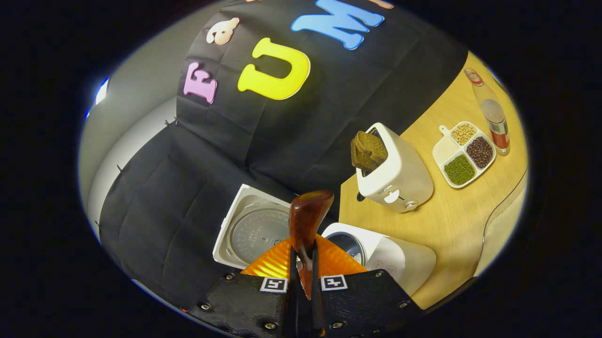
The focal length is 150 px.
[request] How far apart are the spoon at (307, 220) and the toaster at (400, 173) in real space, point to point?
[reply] About 0.234m
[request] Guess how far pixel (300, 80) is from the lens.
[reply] About 0.520m
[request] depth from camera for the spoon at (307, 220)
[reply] About 0.094m
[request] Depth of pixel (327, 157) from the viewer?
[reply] About 0.776m
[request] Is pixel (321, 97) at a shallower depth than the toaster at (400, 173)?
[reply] No
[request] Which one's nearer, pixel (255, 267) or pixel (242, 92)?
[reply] Pixel (255, 267)
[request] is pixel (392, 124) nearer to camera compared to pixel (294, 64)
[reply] No
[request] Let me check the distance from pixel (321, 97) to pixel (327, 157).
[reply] About 0.348m
